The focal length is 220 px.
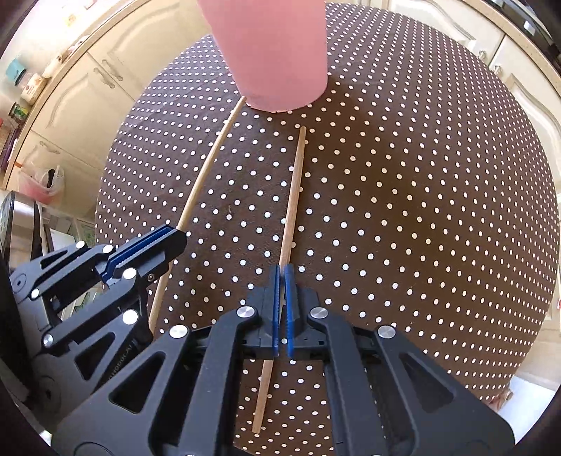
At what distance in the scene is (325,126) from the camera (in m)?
0.166

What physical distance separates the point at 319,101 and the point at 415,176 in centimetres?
10.5

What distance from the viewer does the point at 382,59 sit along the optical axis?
0.178 metres

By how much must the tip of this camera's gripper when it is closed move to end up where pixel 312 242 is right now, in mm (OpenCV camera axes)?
(21, -18, 18)

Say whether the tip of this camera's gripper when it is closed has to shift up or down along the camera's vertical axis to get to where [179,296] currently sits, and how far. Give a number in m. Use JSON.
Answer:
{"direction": "down", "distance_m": 0.029}

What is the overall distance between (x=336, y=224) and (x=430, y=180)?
0.090 m

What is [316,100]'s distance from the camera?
0.570 ft

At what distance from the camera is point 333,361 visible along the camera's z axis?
53 mm

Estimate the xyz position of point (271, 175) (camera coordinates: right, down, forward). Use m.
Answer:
(-0.007, -0.031, 0.163)

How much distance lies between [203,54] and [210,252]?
0.875 feet

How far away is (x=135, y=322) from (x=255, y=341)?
6.4 centimetres

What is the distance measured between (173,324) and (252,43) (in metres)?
0.218

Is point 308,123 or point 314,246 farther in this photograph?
point 308,123

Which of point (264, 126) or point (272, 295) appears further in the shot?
point (264, 126)

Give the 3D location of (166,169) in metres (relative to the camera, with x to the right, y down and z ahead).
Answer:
(-0.109, -0.044, 0.182)

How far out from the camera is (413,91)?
0.164 meters

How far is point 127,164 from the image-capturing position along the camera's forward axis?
7.68 inches

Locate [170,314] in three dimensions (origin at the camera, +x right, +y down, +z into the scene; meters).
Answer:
(-0.093, 0.083, 0.150)

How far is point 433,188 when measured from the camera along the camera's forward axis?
0.464 feet

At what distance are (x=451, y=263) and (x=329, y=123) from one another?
0.153 m

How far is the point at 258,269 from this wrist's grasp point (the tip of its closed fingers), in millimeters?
26

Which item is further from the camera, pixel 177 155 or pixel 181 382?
pixel 177 155

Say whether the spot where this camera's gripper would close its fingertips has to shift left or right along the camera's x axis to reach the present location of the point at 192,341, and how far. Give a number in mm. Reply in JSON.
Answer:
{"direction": "left", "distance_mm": 33}

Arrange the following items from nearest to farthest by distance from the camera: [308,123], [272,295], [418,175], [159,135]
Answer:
[272,295], [418,175], [308,123], [159,135]

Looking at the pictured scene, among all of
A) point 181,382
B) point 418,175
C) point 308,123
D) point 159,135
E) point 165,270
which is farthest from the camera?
point 159,135

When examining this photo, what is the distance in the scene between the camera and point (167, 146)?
18.8 centimetres

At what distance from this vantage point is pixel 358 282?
0.137 metres
